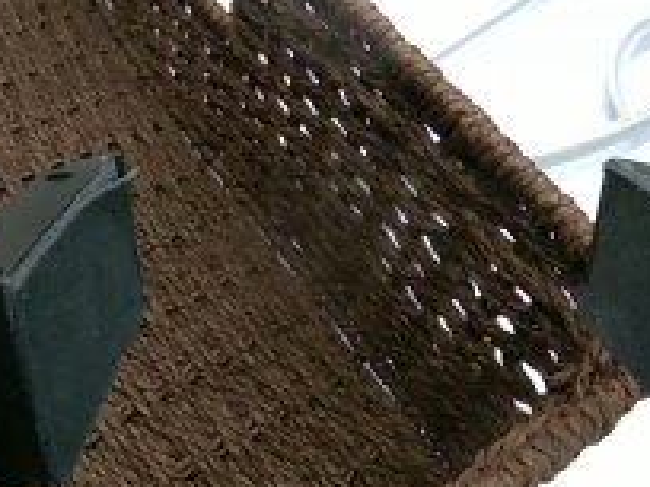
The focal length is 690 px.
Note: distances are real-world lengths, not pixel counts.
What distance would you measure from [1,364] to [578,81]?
0.311 metres

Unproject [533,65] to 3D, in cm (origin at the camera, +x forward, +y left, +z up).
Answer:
(33.1, -9.9, 8.5)

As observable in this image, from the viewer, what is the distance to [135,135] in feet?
0.917

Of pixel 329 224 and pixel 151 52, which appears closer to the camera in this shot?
pixel 329 224

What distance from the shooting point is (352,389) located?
0.752ft

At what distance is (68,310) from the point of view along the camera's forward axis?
0.086m

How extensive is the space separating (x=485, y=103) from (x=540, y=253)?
191 millimetres

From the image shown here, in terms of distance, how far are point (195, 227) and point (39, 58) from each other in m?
0.111

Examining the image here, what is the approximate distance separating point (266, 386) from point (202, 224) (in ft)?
0.224

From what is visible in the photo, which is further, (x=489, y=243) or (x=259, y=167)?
(x=259, y=167)

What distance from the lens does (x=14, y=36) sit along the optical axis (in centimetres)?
30.3

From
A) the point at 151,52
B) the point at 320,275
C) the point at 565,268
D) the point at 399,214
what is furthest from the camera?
the point at 151,52

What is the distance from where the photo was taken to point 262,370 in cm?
22.9

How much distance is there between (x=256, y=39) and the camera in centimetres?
20.5

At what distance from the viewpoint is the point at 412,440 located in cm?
22.2

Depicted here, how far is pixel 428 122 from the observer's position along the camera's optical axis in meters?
0.149

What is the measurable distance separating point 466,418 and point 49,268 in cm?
14.0

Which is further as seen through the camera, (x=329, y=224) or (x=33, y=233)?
(x=329, y=224)

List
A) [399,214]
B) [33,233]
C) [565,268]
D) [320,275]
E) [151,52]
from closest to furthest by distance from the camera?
1. [33,233]
2. [565,268]
3. [399,214]
4. [320,275]
5. [151,52]

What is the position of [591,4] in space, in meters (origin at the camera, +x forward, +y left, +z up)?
(0.363, -0.138, 0.124)

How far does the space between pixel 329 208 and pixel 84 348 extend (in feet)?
0.414

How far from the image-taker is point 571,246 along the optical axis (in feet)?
0.423

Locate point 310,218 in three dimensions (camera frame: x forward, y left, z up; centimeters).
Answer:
(22.7, 0.5, 0.8)
